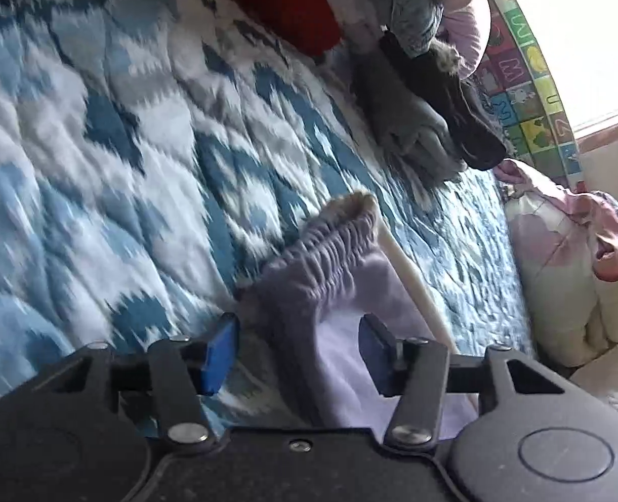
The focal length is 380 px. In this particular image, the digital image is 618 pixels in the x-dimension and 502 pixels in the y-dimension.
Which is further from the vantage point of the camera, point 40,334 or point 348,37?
point 348,37

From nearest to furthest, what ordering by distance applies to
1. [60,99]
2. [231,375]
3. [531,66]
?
1. [60,99]
2. [231,375]
3. [531,66]

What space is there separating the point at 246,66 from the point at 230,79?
2.2 cm

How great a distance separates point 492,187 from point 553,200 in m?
0.230

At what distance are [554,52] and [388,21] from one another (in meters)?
1.706

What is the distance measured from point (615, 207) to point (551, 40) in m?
1.007

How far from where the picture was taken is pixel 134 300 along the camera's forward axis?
126 millimetres

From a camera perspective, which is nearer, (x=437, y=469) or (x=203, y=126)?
(x=437, y=469)

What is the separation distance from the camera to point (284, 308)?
0.160 m

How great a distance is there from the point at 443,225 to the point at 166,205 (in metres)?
0.383

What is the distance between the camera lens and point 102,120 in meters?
0.130

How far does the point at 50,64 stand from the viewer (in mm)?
110

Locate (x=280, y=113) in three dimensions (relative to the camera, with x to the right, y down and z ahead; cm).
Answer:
(-1.9, -8.9, 23.4)

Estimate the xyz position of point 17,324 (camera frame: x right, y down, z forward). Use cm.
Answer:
(-9.0, 2.4, 8.9)

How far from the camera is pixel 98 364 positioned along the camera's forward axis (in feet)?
0.266

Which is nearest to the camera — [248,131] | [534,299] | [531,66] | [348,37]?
[248,131]

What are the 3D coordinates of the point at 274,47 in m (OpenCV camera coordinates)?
(-0.025, -0.153, 0.254)

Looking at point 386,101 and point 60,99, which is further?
point 386,101

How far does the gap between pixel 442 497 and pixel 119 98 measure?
0.172 metres

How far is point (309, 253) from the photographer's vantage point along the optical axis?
0.171m

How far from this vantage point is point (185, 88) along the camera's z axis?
17.2cm

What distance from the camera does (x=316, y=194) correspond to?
239mm

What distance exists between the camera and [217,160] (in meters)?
0.177
